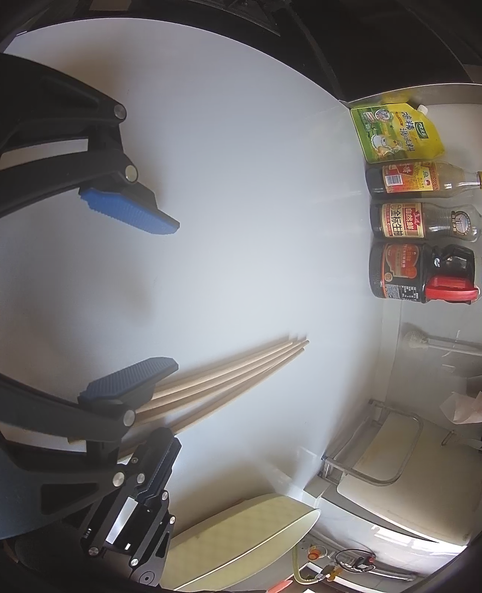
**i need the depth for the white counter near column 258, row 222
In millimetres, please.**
Approximately 181 mm.

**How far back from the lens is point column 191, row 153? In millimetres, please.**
Approximately 139 mm.

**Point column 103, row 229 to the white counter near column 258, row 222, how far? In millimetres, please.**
Approximately 121 mm.

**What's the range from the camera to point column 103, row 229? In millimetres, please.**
Approximately 114 mm.

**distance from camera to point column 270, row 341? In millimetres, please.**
Approximately 205 mm.

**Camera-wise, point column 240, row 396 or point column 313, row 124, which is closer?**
Point column 240, row 396.

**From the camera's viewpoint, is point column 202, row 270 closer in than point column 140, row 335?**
No.

